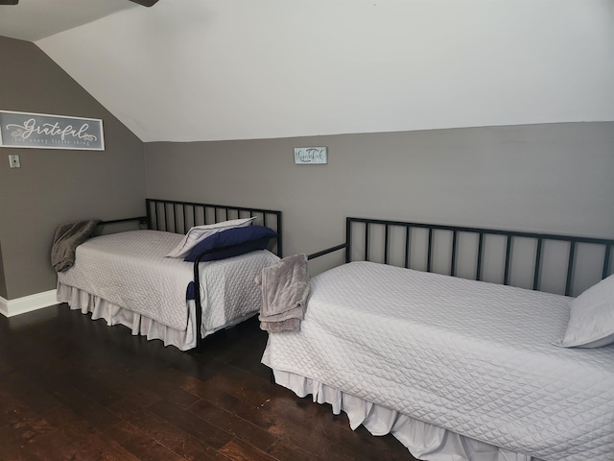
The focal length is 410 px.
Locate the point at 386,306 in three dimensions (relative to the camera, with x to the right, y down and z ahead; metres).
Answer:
(0.39, 0.37, 1.99)

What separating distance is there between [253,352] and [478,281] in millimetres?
1477

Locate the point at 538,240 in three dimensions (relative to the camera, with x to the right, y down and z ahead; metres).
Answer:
(1.27, 0.06, 2.24)

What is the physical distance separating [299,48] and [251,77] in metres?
0.50

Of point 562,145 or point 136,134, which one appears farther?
point 136,134

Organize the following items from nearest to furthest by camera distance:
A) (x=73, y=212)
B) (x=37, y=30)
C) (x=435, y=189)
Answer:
(x=435, y=189), (x=37, y=30), (x=73, y=212)

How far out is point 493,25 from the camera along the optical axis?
1.82m

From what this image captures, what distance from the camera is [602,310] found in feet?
5.03

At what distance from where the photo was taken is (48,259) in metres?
3.60

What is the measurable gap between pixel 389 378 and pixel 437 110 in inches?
60.0

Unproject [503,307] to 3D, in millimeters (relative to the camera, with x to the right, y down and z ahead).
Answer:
(929, 366, 1934)

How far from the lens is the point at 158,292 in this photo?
279cm

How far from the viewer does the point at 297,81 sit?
2.61 meters

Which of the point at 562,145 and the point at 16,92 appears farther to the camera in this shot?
the point at 16,92

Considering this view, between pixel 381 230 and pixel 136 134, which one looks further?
pixel 136 134

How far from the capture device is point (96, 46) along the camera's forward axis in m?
3.10

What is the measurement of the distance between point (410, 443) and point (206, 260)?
5.40 feet

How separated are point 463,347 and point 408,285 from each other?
652 mm

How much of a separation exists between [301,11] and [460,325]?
1734mm

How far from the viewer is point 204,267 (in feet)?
8.84

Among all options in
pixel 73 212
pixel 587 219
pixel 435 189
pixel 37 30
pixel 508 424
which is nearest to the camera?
pixel 508 424

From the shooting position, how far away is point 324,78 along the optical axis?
2502 mm

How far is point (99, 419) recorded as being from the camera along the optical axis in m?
2.04
